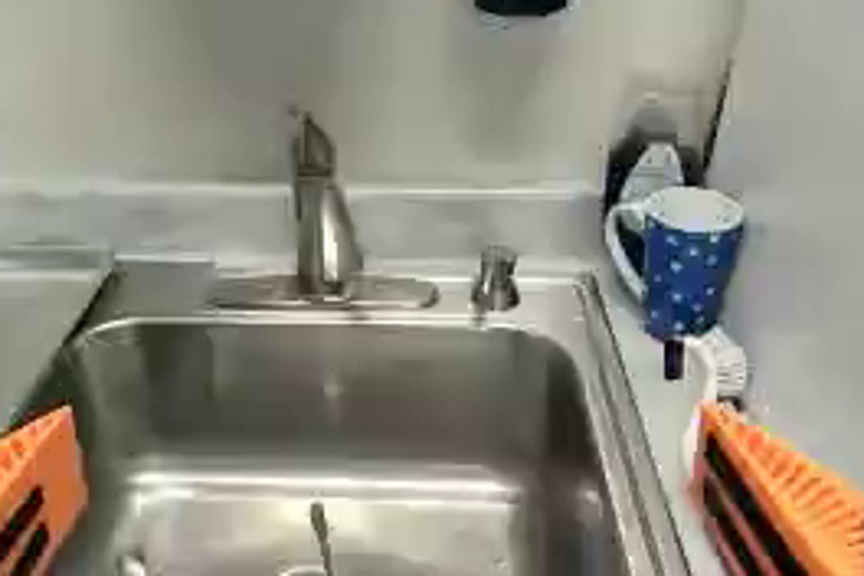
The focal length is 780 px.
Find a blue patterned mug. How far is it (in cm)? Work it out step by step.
Position in the image: (688, 224)
Edge pixels: (662, 192), (710, 325)
Size in pixels = √((710 − 662)² + (325 − 192)²) = 141 px
Actual size ≈ 13.7 cm
Distance from the camera = focal length × actual size ÷ size in pixels = 780 × 13.7 ÷ 141 = 75.8 cm
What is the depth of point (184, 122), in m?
0.906
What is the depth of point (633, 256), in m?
0.825
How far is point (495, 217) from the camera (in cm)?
92.2
